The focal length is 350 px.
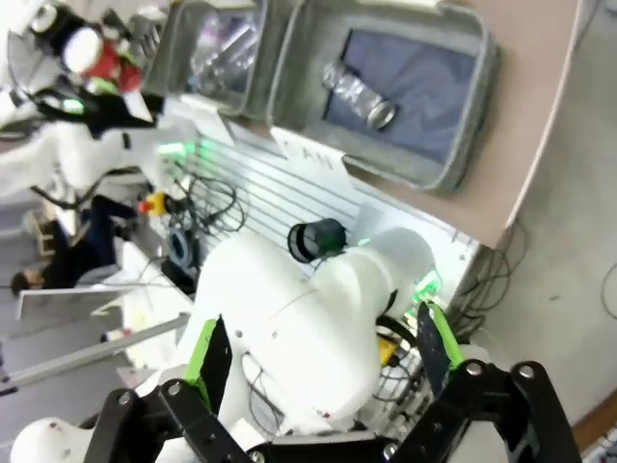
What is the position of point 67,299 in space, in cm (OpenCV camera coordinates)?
(-66.5, 16.8, 80.4)

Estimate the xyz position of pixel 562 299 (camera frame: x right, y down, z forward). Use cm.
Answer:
(99.7, 23.9, 111.9)

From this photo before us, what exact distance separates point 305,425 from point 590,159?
4.248 ft

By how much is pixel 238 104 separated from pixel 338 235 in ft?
1.100

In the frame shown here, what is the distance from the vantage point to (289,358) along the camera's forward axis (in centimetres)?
34.0

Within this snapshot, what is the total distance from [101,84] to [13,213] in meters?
5.679

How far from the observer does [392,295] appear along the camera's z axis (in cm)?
51.6

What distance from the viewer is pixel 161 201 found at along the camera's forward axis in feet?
3.666

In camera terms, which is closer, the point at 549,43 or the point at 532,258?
the point at 549,43

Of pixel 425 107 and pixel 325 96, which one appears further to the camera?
pixel 325 96

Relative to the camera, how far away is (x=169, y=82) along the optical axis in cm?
68.2

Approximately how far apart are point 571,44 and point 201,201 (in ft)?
3.234

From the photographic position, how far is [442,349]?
11.2 cm

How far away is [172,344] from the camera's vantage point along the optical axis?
1078 millimetres

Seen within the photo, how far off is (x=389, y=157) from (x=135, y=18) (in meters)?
0.872

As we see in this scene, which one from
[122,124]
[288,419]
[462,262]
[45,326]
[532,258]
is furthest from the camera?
[45,326]

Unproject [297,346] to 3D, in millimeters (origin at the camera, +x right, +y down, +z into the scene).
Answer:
(-11, 107, 339)

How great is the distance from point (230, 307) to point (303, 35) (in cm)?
40.3

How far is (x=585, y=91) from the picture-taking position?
928 mm

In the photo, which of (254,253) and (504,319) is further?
(504,319)

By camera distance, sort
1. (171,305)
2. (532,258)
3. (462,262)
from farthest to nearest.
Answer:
1. (532,258)
2. (171,305)
3. (462,262)

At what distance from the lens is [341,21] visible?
1.590 feet

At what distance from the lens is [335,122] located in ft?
1.791
